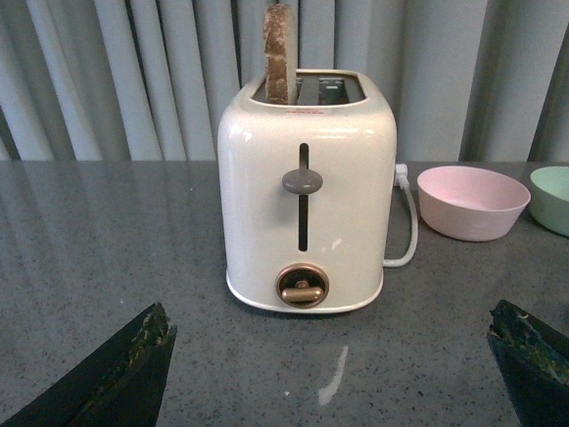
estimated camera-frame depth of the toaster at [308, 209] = 256 millimetres.
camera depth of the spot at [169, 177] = 575 millimetres.
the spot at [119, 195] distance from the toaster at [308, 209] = 361 millimetres.
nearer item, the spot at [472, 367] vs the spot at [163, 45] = The spot at [472, 367].
